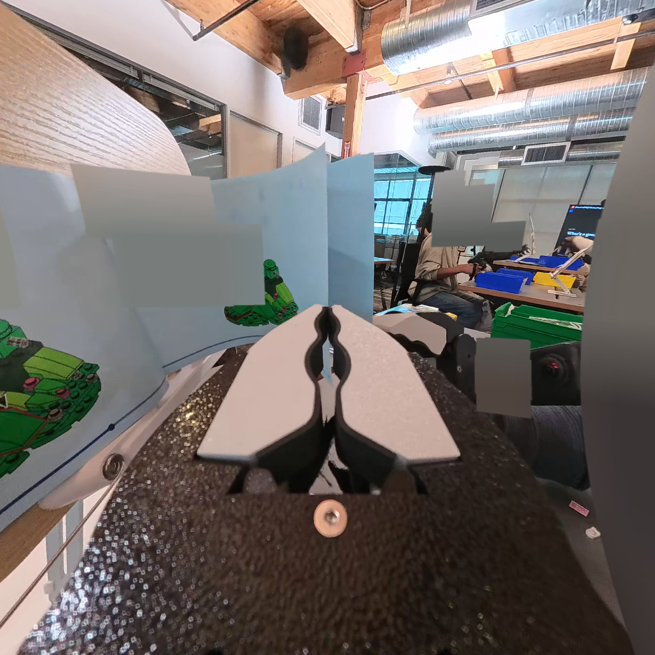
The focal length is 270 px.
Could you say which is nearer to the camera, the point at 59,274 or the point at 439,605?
the point at 439,605

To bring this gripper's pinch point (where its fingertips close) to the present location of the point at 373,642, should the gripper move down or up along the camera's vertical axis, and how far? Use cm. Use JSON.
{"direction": "down", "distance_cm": 5.2}

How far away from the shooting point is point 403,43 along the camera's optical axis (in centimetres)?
247.3

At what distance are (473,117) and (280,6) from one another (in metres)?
2.977

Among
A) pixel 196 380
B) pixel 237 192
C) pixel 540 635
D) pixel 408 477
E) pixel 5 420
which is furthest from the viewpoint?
pixel 196 380

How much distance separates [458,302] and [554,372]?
224.7 centimetres

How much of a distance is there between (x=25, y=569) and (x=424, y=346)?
0.363 meters

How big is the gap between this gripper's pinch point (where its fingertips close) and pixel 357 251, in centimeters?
4.2

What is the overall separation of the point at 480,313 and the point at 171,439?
2494 millimetres

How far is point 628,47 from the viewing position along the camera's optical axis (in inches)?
115.02

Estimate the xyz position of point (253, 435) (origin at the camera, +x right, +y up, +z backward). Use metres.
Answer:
(-0.018, -0.027, -0.068)

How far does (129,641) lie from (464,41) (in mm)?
3538

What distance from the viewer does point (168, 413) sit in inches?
6.82

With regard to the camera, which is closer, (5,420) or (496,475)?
(496,475)

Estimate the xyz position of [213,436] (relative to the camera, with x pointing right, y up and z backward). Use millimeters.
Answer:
(-28, -27, -68)

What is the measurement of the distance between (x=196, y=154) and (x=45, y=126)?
422.9 cm

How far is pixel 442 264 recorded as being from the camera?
251.1 centimetres

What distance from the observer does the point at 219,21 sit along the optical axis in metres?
2.746

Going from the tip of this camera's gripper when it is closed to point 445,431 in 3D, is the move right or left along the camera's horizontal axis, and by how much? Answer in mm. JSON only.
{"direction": "right", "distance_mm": 30}

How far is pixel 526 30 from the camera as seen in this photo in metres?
2.099

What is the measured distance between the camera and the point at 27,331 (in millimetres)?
113

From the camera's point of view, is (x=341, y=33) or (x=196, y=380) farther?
(x=341, y=33)

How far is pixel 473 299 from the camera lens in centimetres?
225.6

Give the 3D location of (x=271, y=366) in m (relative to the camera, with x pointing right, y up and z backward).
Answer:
(-0.018, -0.013, -0.089)

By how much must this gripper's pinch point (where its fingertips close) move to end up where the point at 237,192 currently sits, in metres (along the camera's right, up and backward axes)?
(-0.055, 0.073, -0.025)

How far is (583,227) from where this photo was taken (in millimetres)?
4770

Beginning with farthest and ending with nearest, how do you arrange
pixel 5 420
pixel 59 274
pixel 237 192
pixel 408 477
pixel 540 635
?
pixel 237 192, pixel 59 274, pixel 5 420, pixel 408 477, pixel 540 635
